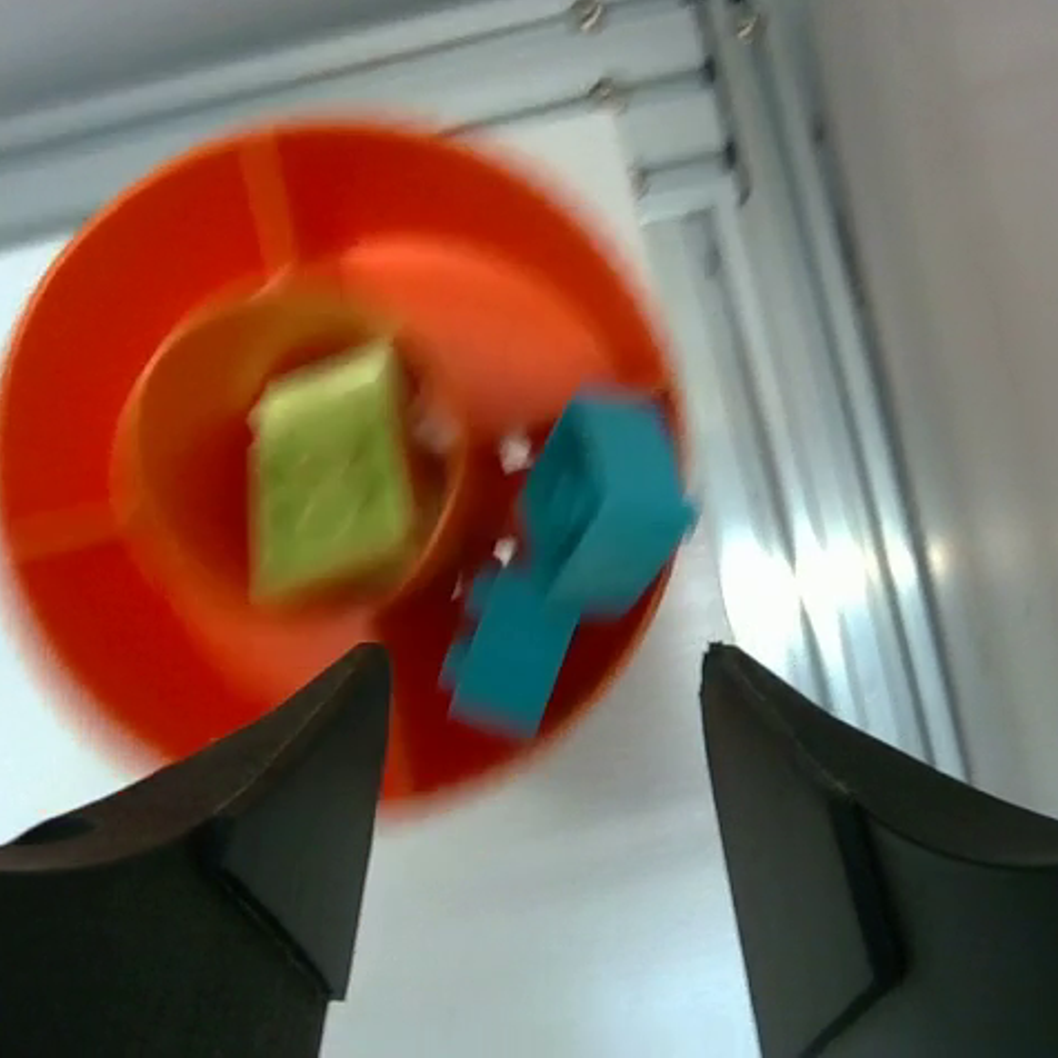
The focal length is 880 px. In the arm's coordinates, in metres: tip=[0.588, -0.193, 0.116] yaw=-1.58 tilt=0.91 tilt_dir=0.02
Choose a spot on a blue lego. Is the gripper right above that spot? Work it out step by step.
Blue lego: at (605, 507)
Spot straight below the gripper: (548, 654)
Error right in the image ≈ 0.011 m
Error up in the image ≈ 0.026 m
Image right, in the arm's axes = (cos(yaw), sin(yaw)) = (cos(-1.58), sin(-1.58)) = (-0.009, -1.000)
Image up, in the arm's axes = (-sin(yaw), cos(yaw)) = (1.000, -0.009)
Move = error right × image right + error up × image up = 0.011 × (-0.009, -1.000) + 0.026 × (1.000, -0.009) = (0.026, -0.011) m
New position = tip + move = (0.588, -0.193) + (0.026, -0.011) = (0.614, -0.204) m
Distance to move = √(0.026² + (-0.011)²) = 0.028 m
Lined up (within 0.02 m)? 0.028 ≥ 0.02, so no
